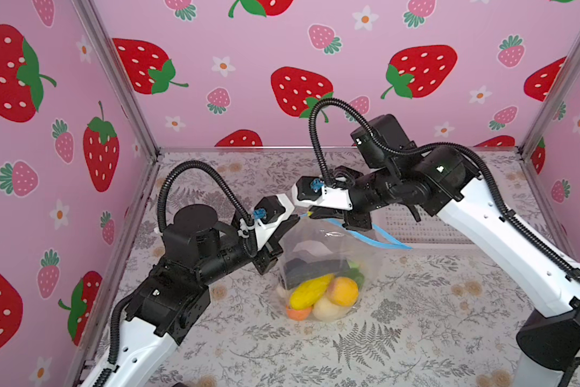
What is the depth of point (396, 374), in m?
0.82
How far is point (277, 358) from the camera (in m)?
0.85
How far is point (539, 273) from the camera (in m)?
0.46
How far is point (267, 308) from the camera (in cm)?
91.9
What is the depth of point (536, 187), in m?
1.21
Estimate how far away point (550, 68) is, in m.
1.06
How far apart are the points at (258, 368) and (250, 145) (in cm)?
69.1
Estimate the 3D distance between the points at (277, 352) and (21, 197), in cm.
58.9
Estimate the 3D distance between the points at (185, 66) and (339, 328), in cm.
78.0
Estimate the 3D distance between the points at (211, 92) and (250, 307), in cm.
60.3
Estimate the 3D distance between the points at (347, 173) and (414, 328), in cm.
46.2
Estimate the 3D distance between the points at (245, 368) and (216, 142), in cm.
70.4
